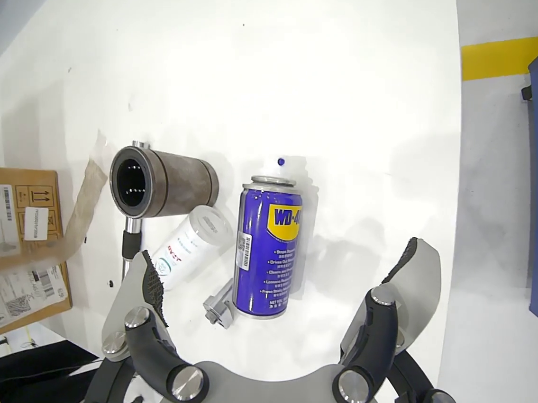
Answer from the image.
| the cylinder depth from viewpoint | 6.2 inches |
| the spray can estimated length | 4.0 inches |
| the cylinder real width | 1.9 inches |
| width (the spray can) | 1.7 inches |
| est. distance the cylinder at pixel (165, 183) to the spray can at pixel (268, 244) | 3.2 inches |
